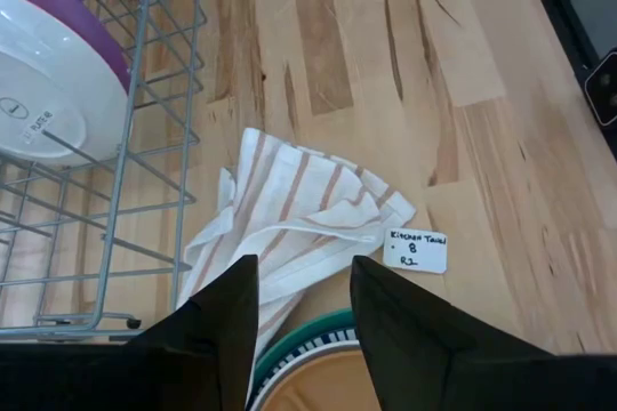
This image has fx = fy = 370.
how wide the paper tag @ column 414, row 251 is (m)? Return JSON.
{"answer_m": 0.034}
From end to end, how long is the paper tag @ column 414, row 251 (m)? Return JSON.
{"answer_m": 0.050}
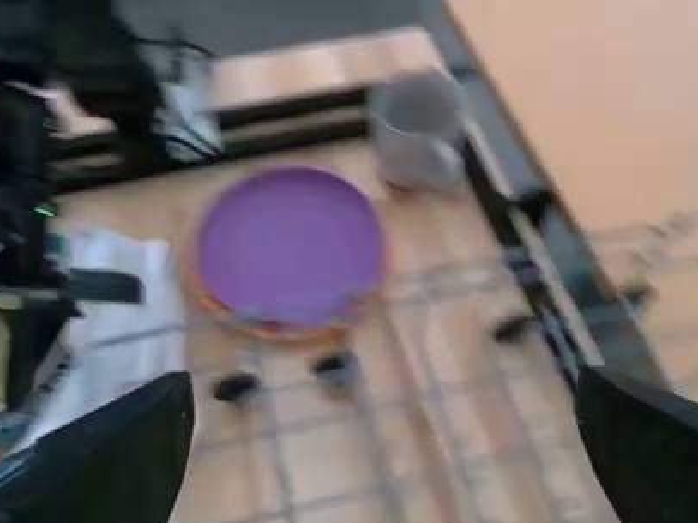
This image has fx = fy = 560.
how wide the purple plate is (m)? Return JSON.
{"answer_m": 0.197}
